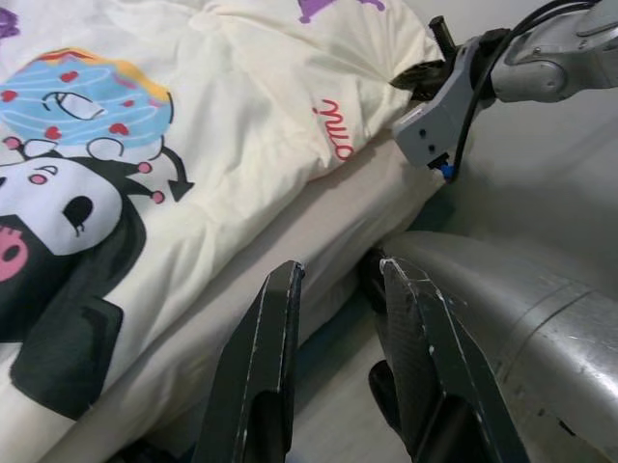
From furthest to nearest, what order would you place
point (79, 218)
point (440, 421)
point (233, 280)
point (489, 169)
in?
point (489, 169) → point (233, 280) → point (79, 218) → point (440, 421)

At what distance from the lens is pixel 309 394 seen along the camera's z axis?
0.699m

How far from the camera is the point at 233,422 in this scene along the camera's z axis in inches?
2.45

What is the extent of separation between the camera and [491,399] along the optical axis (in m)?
0.066

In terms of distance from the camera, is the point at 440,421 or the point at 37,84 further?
the point at 37,84

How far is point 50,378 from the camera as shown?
229mm

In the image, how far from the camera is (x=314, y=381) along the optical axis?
71.3cm

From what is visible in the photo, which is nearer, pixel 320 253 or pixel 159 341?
pixel 159 341

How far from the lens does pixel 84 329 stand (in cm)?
24.6

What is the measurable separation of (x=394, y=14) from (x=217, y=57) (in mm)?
216

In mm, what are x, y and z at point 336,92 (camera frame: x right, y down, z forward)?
(24, -138, 397)

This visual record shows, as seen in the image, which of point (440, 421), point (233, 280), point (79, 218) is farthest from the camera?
point (233, 280)

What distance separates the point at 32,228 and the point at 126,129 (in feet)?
0.355

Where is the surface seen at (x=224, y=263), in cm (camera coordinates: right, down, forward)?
(-6.8, 2.6, 30.7)

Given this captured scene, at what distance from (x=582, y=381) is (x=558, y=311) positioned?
0.051 m

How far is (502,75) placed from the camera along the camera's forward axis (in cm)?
31.5

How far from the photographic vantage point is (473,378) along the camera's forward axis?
2.73 inches

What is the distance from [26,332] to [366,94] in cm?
34.9

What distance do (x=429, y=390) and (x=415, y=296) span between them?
0.80 inches

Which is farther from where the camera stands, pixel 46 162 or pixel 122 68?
pixel 122 68

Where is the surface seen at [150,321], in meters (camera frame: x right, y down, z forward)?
(-0.109, 0.062, 0.265)

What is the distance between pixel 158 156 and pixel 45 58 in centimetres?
14.3

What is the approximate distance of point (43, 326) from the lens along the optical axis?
0.244 metres
